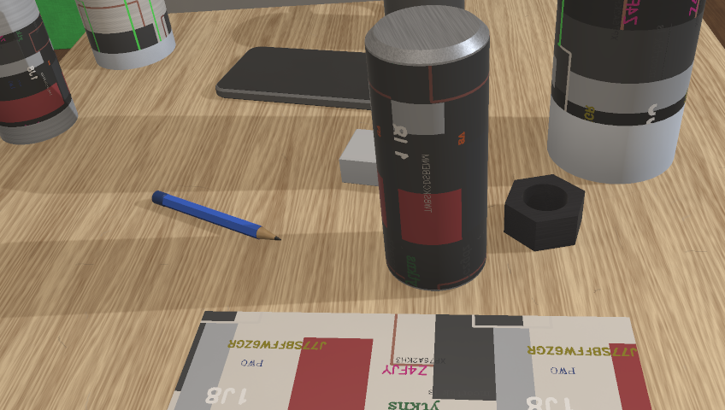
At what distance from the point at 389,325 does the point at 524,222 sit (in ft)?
0.301

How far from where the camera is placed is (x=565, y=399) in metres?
0.313

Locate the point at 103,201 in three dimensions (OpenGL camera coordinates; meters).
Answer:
(-0.164, 0.002, -0.463)

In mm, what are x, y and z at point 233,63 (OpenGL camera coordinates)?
(-106, 117, -603)

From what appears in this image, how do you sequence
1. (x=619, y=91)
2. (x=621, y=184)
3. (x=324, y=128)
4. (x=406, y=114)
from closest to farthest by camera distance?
(x=406, y=114) → (x=619, y=91) → (x=621, y=184) → (x=324, y=128)

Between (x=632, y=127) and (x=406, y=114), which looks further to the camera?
(x=632, y=127)

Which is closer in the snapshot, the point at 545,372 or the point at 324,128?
the point at 545,372

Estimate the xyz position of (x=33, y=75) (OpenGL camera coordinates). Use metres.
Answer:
(-0.228, 0.090, -0.505)

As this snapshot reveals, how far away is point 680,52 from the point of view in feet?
1.255

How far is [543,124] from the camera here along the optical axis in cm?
48.7

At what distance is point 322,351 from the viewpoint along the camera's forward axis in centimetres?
34.7

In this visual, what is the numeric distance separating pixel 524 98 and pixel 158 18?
31.0 centimetres

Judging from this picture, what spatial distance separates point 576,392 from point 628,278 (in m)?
0.079

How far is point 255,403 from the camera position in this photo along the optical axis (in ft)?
1.070

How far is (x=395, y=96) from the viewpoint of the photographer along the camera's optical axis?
0.998 feet

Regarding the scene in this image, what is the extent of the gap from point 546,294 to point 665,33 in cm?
14.6

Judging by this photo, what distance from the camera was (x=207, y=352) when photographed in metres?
0.353

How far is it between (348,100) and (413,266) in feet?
0.644

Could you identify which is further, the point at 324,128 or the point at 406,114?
the point at 324,128

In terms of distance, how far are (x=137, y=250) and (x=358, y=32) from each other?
302 mm

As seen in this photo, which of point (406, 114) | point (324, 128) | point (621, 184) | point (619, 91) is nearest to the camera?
point (406, 114)

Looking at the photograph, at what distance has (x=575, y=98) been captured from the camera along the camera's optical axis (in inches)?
16.15

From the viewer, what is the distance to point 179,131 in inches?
20.60
